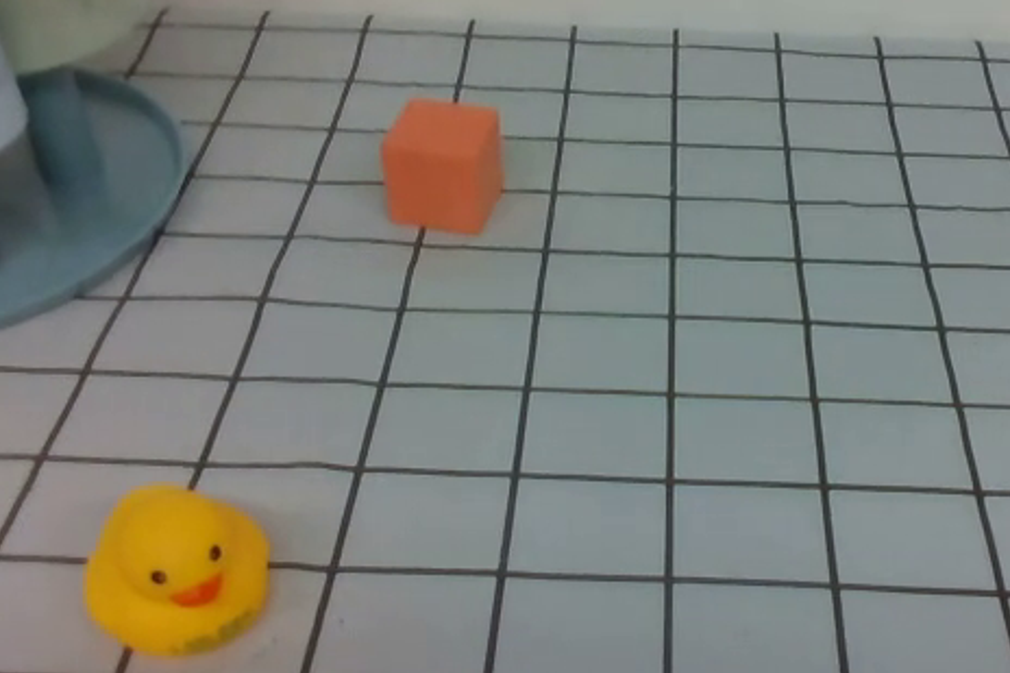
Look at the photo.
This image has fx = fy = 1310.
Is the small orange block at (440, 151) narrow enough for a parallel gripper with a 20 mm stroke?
nope
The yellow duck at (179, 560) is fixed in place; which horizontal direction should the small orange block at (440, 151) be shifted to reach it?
left
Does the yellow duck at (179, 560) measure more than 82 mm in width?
nope
